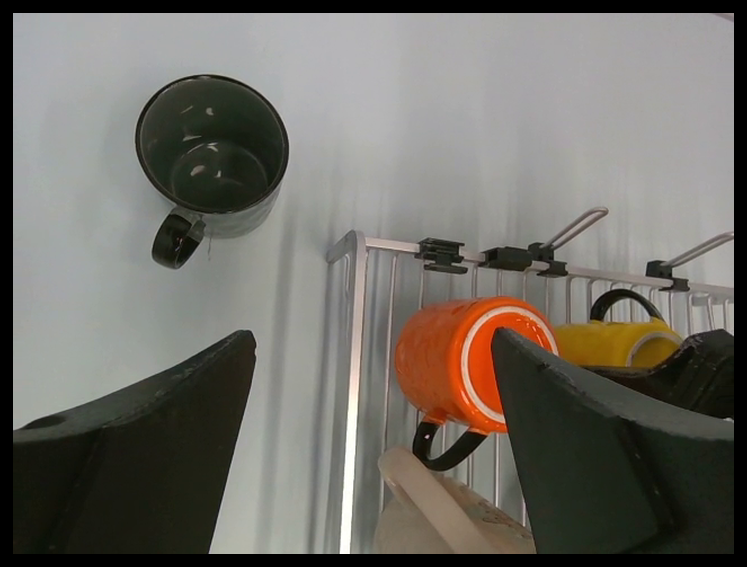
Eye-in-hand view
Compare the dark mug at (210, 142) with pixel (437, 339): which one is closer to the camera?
pixel (437, 339)
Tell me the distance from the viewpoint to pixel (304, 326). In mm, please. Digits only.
355
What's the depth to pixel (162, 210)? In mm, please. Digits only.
334
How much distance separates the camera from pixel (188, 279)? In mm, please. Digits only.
333
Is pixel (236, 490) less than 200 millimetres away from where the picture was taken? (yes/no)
No.
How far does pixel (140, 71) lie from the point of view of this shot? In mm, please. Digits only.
341
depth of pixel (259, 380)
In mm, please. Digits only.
339
